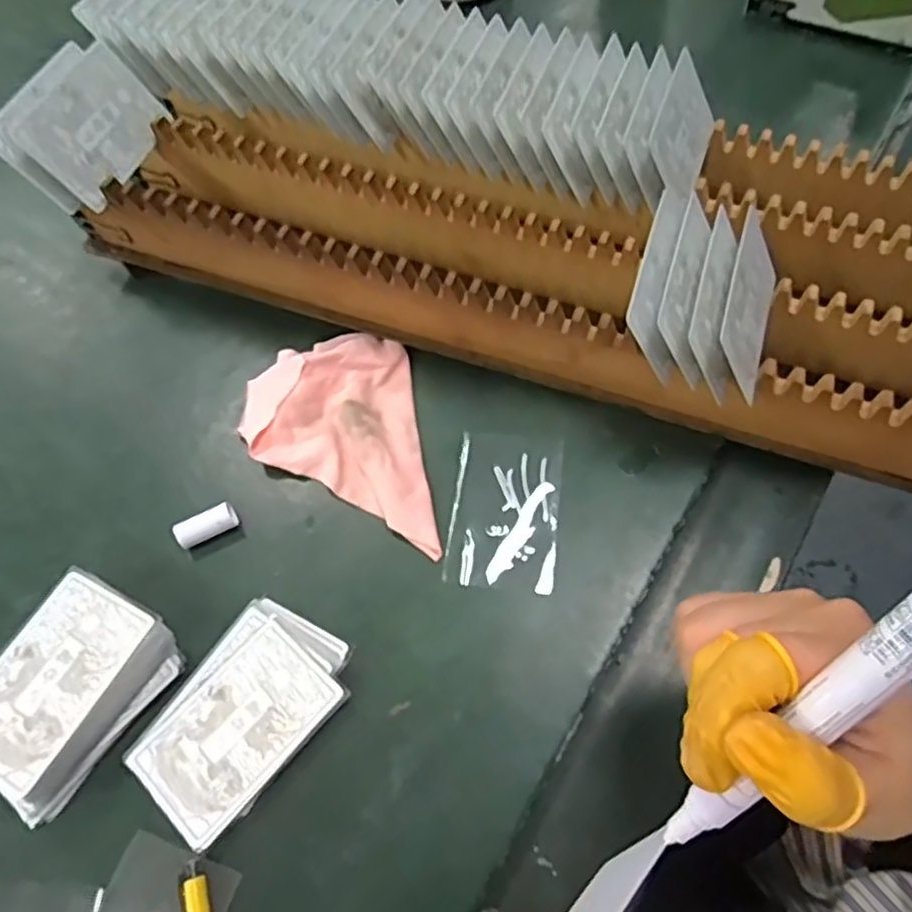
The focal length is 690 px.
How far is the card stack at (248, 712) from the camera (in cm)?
32.4
